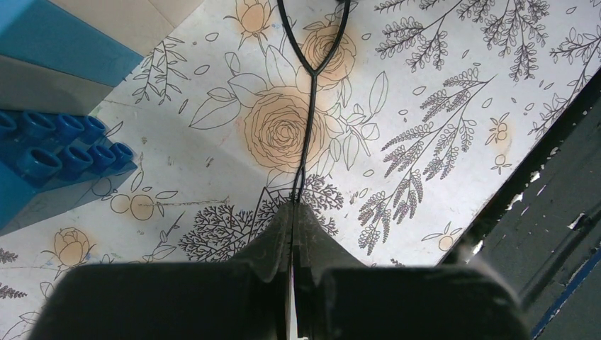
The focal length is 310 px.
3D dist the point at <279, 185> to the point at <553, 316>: 172 millimetres
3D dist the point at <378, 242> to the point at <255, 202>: 67 millimetres
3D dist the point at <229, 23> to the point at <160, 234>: 105 millimetres
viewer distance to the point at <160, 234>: 148 millimetres
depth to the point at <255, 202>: 150 millimetres
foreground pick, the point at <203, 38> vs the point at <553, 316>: The point at <203, 38>
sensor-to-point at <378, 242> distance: 159 millimetres
